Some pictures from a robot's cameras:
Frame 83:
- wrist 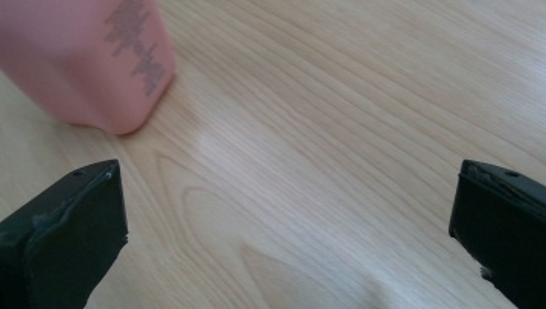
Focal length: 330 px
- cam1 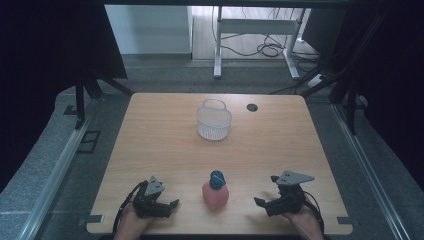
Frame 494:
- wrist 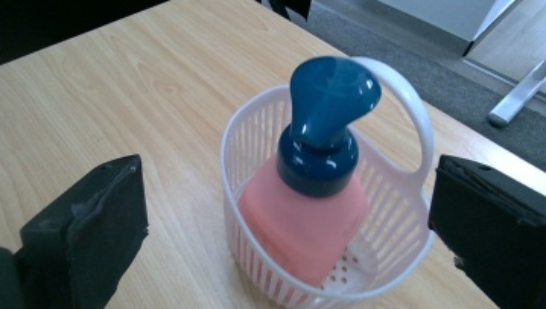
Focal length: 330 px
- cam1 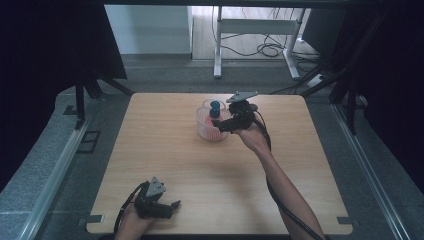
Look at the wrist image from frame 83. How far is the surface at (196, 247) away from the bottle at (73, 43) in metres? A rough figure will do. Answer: 0.10 m
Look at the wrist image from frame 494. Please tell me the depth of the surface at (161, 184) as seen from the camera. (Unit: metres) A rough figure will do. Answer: 0.29 m
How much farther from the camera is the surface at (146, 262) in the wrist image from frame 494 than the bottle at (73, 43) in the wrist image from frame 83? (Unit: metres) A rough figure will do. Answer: 0.11 m
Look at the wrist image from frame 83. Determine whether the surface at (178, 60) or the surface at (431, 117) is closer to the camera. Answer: the surface at (431, 117)
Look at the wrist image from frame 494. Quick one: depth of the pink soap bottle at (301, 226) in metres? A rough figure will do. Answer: 0.16 m
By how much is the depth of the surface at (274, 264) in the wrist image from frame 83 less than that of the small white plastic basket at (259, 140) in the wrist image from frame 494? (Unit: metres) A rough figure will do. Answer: 0.10 m
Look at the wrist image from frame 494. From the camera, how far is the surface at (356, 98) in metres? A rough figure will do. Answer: 0.12 m
